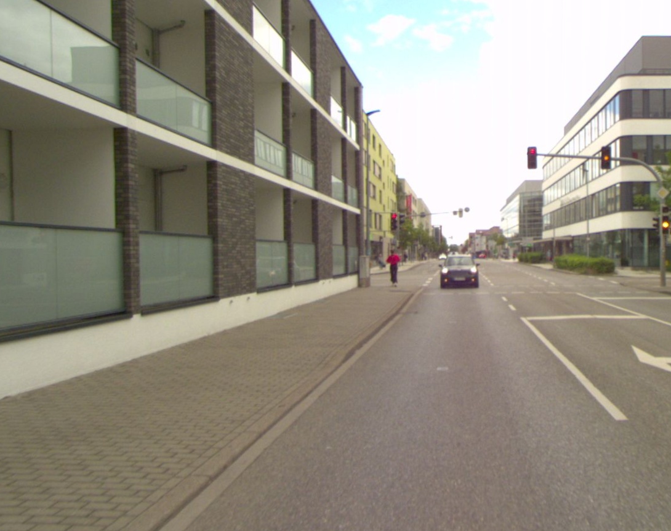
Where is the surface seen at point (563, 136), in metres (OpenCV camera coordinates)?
(28.20, -15.86, 64.16)

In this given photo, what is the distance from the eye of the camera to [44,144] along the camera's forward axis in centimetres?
902

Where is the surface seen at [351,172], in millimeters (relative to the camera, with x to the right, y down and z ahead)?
(1064, -4346, 26755)

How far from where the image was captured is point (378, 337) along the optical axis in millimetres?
12124

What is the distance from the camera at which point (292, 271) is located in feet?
52.7

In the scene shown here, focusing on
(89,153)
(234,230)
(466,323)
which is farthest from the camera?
(466,323)

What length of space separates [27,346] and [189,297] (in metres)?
3.56

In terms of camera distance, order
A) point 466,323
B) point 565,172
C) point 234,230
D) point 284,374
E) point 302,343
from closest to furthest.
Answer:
point 284,374 < point 302,343 < point 234,230 < point 466,323 < point 565,172

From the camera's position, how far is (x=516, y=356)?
335 inches

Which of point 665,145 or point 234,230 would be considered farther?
point 665,145

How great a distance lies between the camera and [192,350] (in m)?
10.3

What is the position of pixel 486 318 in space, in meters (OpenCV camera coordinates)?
(3.87, 1.34, 13.57)

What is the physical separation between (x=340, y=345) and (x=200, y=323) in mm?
2512

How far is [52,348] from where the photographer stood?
7.42 m

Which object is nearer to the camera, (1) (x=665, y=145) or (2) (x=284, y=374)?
(2) (x=284, y=374)

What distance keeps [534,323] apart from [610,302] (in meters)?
6.01

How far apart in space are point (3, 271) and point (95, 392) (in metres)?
1.71

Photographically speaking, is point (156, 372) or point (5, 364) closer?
point (5, 364)

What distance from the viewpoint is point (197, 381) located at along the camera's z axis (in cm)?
807

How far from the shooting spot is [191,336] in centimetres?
1059

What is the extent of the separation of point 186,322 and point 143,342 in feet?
4.31

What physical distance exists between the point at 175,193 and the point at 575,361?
8.85m

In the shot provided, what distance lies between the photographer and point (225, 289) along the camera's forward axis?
38.9ft
